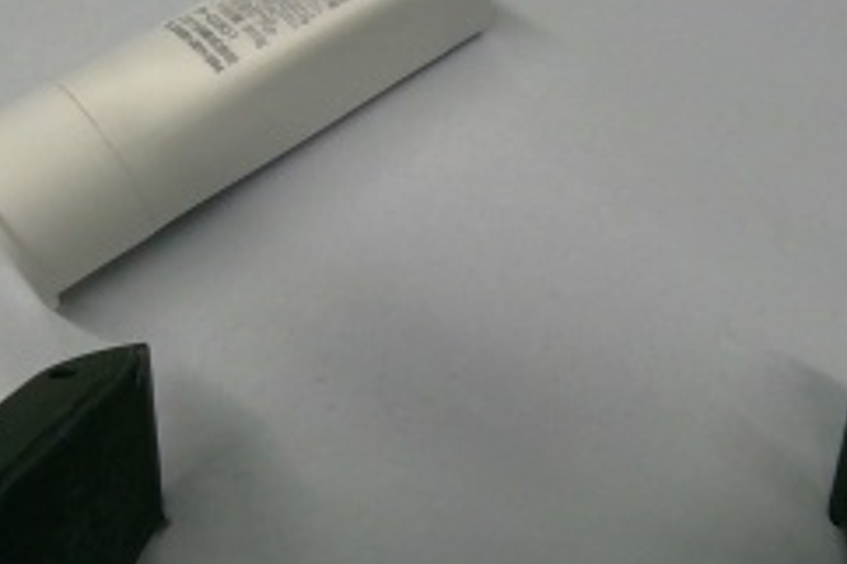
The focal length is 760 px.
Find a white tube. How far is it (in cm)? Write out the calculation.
Location: (222, 75)
Edges: (189, 12), (279, 154)
Span in pixels = √((279 − 189)² + (154 − 12)²) = 168 px
Actual span ≈ 2.3 cm
Distance = focal length × actual span / span in pixels = 760 × 2.3 / 168 = 10.4 cm
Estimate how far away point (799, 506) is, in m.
0.099
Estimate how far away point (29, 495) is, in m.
0.061
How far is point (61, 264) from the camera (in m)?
0.101
